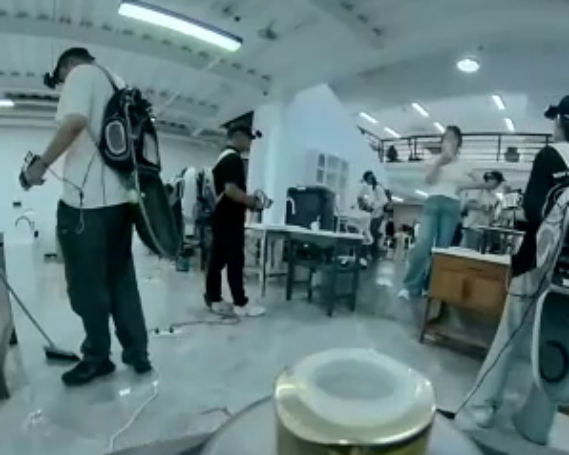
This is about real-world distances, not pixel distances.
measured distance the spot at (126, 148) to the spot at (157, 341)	129 cm.
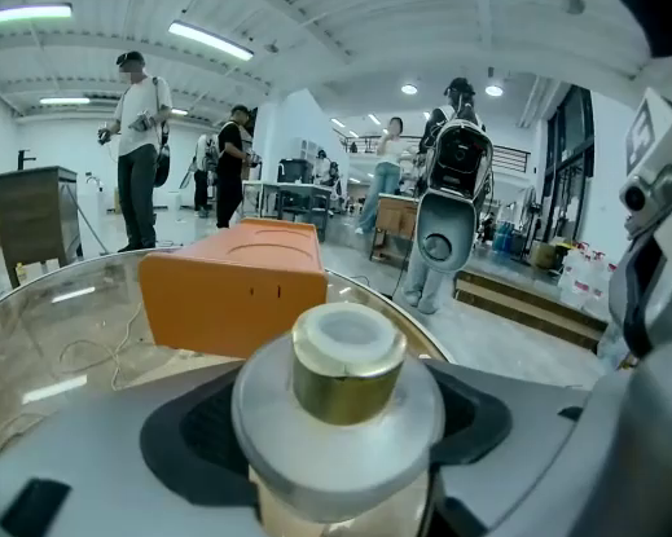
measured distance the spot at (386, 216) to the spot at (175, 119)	637 cm.
